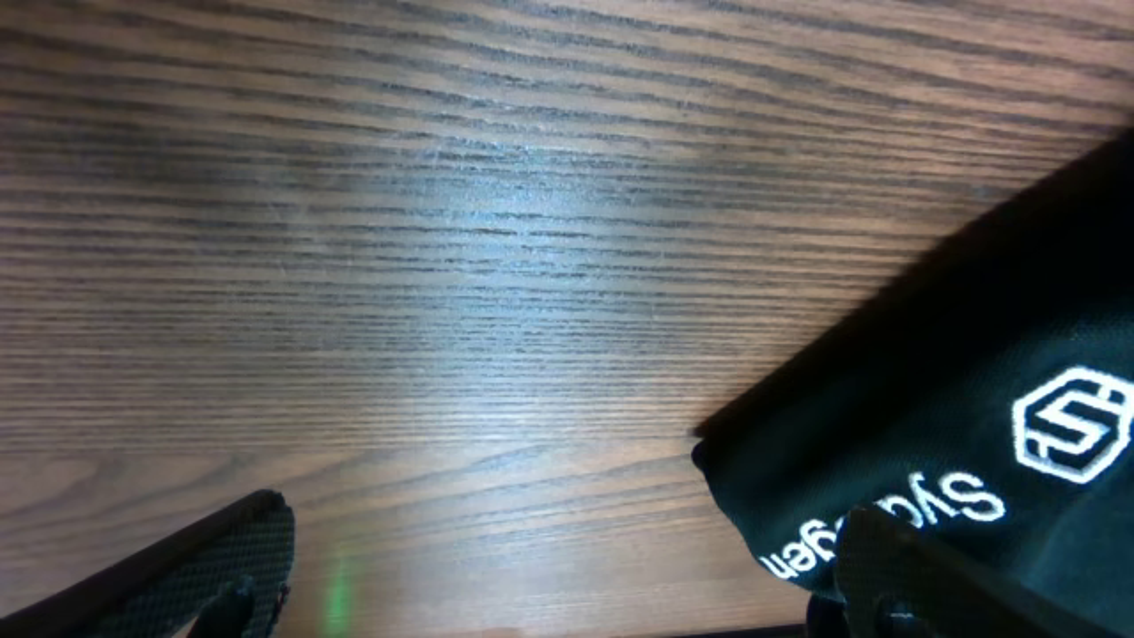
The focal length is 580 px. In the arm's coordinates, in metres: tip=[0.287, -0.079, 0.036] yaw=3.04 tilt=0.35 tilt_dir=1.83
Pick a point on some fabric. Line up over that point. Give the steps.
Fabric: at (947, 415)
Going straight down, the gripper lands at: (539, 322)
Error right in the image: about 0.085 m
Error up in the image: about -0.008 m
Image right, in the arm's axes = (cos(yaw), sin(yaw)) = (cos(3.04), sin(3.04)) = (-0.995, 0.101)
Image up, in the arm's axes = (-sin(yaw), cos(yaw)) = (-0.101, -0.995)
Move = error right * image right + error up * image up = 0.085 * (-0.995, 0.101) + (-0.008) * (-0.101, -0.995) = (-0.084, 0.017) m
New position = tip + move = (0.287, -0.079) + (-0.084, 0.017) = (0.203, -0.062) m
Length of the move = sqrt((-0.084)^2 + 0.017^2) = 0.086 m
Lined up already (within 0.02 m)? 0.086 >= 0.02, so no
